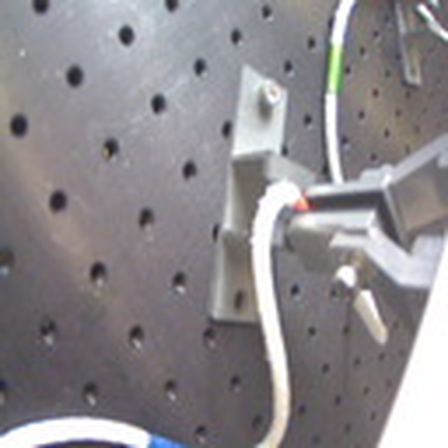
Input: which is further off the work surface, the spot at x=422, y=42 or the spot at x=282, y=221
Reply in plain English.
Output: The spot at x=282, y=221 is higher.
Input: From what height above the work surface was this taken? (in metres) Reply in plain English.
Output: It's 0.129 metres up.
